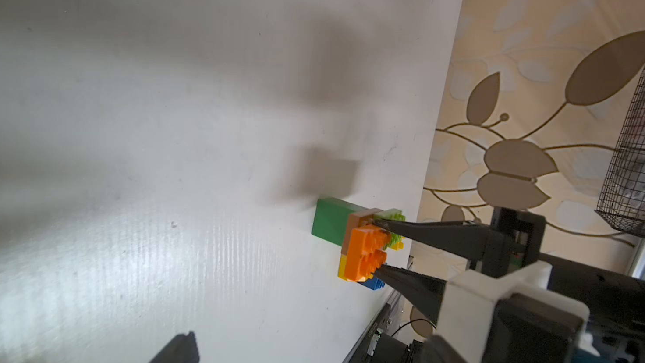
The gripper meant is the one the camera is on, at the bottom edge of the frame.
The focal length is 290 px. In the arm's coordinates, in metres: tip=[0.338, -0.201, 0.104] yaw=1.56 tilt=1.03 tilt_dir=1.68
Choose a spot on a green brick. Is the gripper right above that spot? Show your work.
Green brick: pixel (335, 209)
Going straight down, the gripper lands at: (151, 261)
Offset right in the image ~ 0.152 m
Offset up in the image ~ -0.031 m (measured parallel to the ground, though from here the point appears above the landing spot)
Image right, in the arm's axes = (cos(yaw), sin(yaw)) = (cos(1.56), sin(1.56)) = (0.011, 1.000)
Image up, in the arm's axes = (-sin(yaw), cos(yaw)) = (-1.000, 0.011)
Move = offset right * image right + offset up * image up = 0.152 * (0.011, 1.000) + (-0.031) * (-1.000, 0.011) = (0.033, 0.152) m
New position = tip + move = (0.338, -0.201) + (0.033, 0.152) = (0.371, -0.049) m
Length of the move = sqrt(0.033**2 + 0.152**2) = 0.156 m
Lined up (within 0.02 m)? 0.156 >= 0.02, so no
